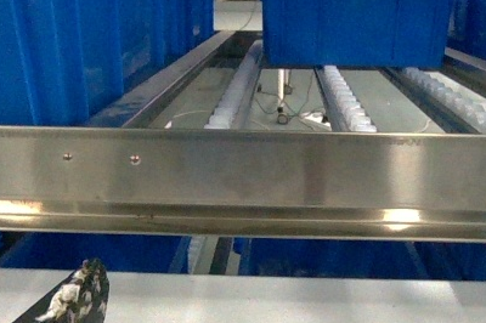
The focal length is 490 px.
0.7m forward along the gripper axis — would that still leave it short of the blue bins seen at (16, 26)? (yes/no) -> no
The gripper must shift which way to line up with the blue bins seen at (16, 26), left or right? -> Looks like left.
